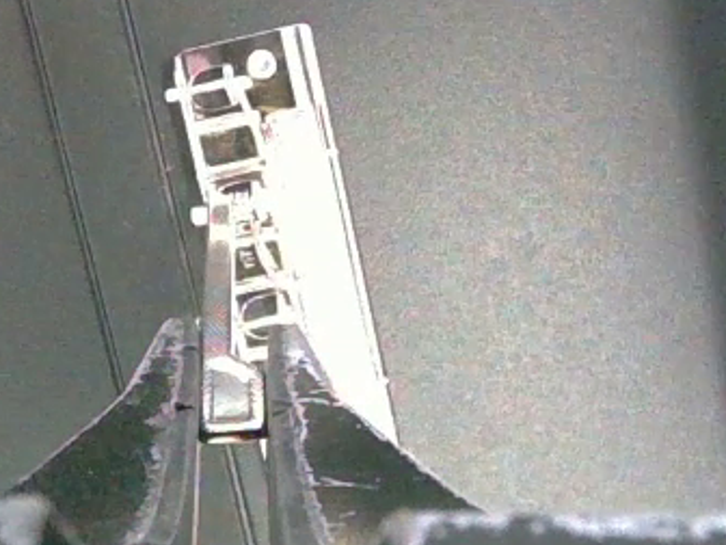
[INFO] the spot at x=357, y=450 camera distance: 3.8 inches
[INFO] distance the spot at x=357, y=450 to the spot at x=543, y=299: 4.8 inches
[INFO] Euclidean distance the spot at x=400, y=11 to the spot at x=709, y=7: 2.6 inches
